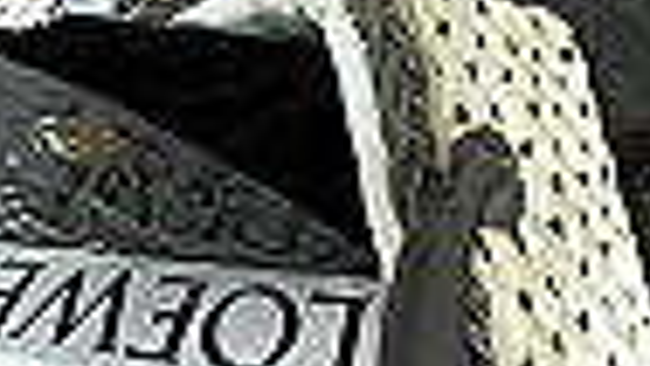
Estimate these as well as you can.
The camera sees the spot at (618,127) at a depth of 80.6 cm.
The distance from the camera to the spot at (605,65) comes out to 81.6 cm.
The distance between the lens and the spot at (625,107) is 80.0 cm.
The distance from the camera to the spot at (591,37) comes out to 82.5 cm.
